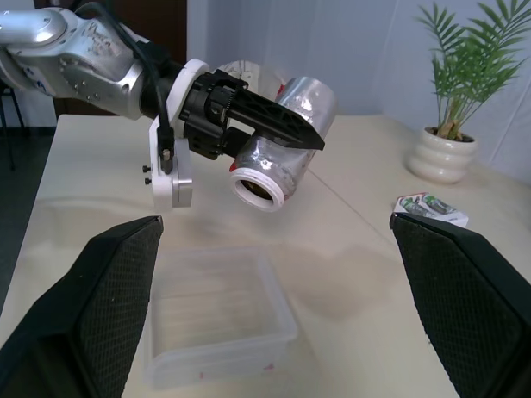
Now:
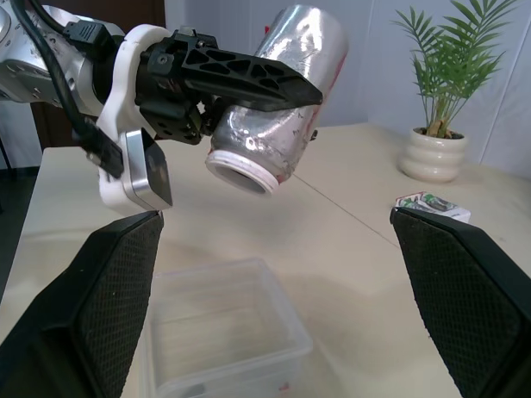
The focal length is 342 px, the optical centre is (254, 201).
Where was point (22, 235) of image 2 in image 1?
[37, 200]
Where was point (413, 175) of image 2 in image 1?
[418, 174]
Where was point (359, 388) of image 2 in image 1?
[336, 373]
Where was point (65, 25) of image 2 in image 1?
moved
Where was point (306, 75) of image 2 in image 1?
moved
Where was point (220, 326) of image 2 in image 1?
[216, 305]
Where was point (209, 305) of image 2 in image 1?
[208, 285]
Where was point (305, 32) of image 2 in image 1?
moved
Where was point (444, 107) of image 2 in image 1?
[458, 108]
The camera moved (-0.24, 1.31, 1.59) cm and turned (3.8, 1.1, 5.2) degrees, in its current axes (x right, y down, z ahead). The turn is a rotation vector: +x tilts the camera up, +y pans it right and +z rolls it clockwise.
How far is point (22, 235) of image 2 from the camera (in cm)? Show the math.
In image 1: (37, 200)
Lens distortion: small
With the camera's turn undone = (37, 200) rotated by (-3.8, -1.1, -5.2) degrees = (29, 243)
Parallax in y = 243 - 235 = 8 px, too small to triangulate
Depth ~ 39.7 cm
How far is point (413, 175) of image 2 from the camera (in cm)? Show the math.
In image 1: (418, 174)
Lens distortion: small
With the camera's turn undone = (418, 174) rotated by (-3.8, -1.1, -5.2) degrees = (407, 183)
Parallax in y = 183 - 175 = 8 px, too small to triangulate
Depth ~ 63.1 cm
